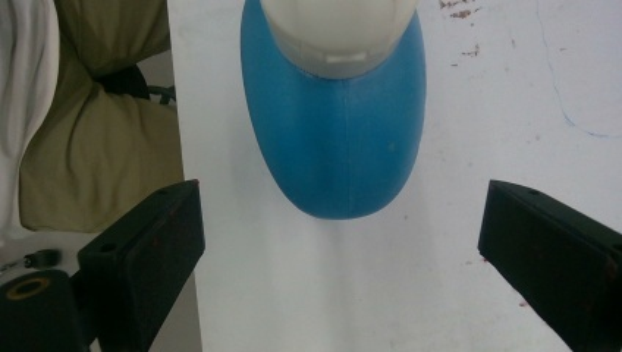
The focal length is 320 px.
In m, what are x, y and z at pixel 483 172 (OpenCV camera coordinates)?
(0.133, -0.002, 0.244)

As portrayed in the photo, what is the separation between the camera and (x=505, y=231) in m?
0.09

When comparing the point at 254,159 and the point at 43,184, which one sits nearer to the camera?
the point at 254,159

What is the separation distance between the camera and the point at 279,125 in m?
0.08

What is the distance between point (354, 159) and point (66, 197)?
38.4cm

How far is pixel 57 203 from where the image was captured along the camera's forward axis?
0.35 meters

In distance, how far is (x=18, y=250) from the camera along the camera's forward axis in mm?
865

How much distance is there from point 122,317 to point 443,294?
227 millimetres

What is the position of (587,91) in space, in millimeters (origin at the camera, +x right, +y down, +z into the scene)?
(218, -66, 250)

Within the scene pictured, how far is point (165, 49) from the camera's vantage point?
47.6 cm

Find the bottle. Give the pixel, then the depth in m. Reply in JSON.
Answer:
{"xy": [338, 140], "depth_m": 0.080}

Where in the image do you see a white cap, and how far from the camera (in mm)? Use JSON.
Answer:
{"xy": [338, 33], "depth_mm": 60}

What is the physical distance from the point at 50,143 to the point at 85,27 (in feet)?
0.51

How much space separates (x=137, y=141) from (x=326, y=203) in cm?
34.1

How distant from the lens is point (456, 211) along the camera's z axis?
0.24 m

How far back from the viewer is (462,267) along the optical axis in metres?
0.24

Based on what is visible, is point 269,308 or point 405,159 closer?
point 405,159

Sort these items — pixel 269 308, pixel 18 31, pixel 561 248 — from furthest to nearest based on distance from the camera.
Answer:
pixel 18 31 → pixel 269 308 → pixel 561 248

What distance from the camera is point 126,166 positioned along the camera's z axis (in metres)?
0.35
